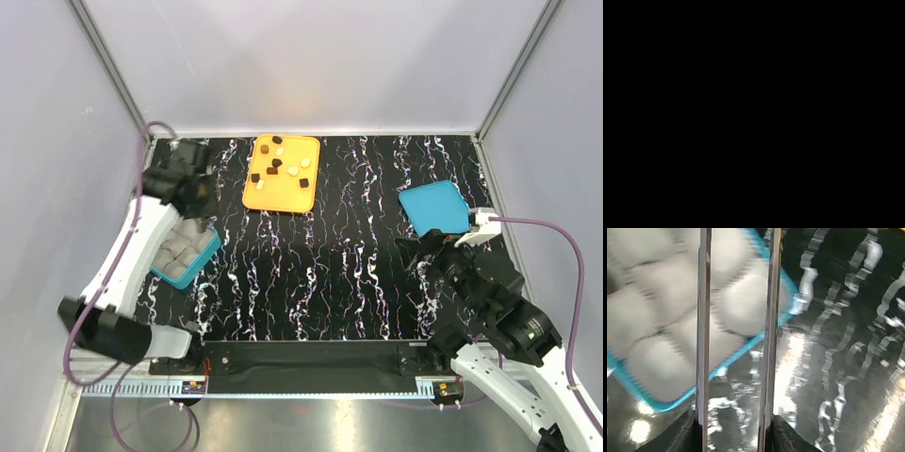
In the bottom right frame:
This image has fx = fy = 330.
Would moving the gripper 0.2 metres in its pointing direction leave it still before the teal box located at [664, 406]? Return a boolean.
False

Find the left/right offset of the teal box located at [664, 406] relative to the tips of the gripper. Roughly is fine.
0.08 metres to the left

